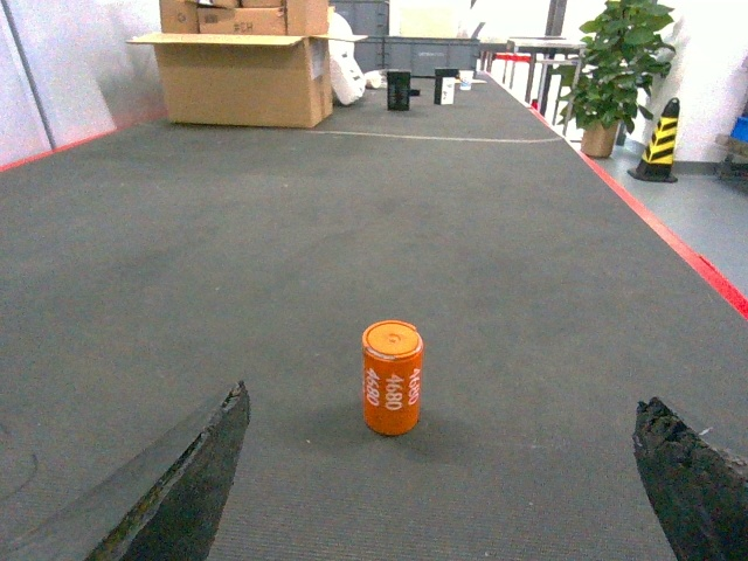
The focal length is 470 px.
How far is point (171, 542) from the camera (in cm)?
7.1
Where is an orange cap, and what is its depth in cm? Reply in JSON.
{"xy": [393, 378], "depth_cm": 33.5}
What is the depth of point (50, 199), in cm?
83.9
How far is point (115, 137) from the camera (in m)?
1.28
